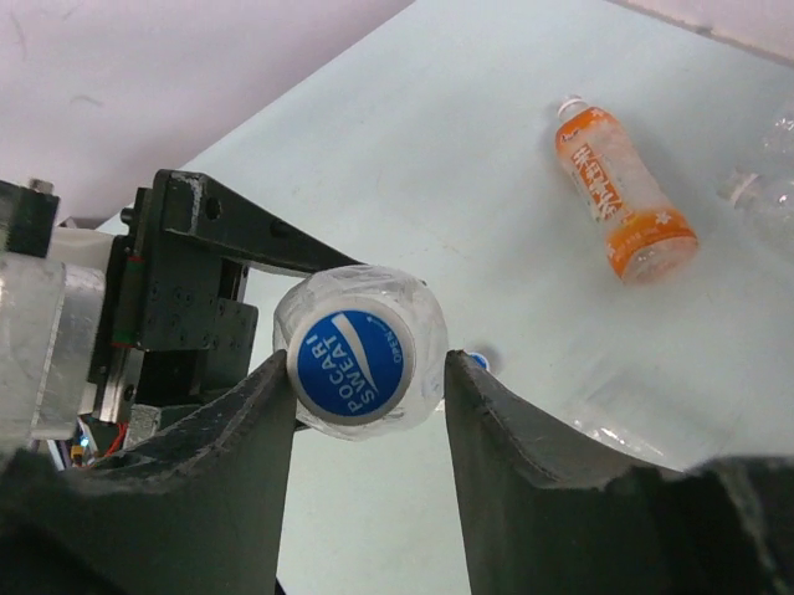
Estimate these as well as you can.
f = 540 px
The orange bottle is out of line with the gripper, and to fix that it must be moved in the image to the left.
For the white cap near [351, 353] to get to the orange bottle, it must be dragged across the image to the right.
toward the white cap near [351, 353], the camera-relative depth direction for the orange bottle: closer
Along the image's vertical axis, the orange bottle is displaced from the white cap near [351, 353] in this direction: up.
